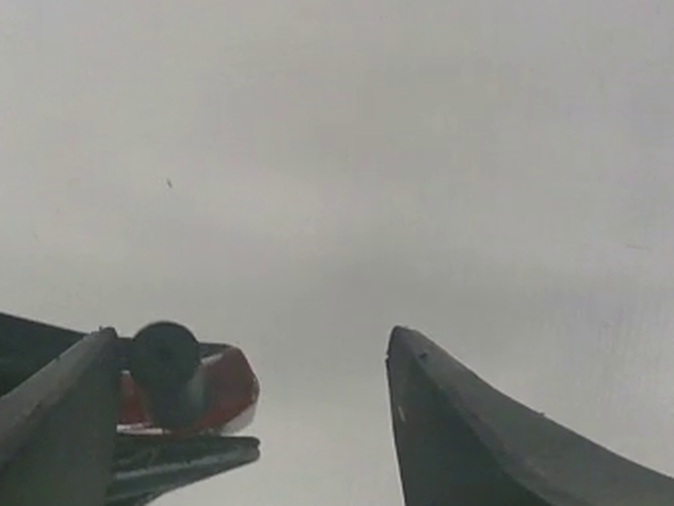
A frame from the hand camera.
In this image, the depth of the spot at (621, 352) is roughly sixteen inches.
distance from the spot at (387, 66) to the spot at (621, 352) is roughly eight inches
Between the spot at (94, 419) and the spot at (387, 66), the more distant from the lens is the spot at (387, 66).
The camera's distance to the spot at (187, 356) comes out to six inches.
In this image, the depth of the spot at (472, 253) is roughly eighteen inches.
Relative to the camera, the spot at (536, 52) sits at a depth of seventeen inches.
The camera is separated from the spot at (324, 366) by nineteen inches.
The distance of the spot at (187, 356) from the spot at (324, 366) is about thirteen inches.
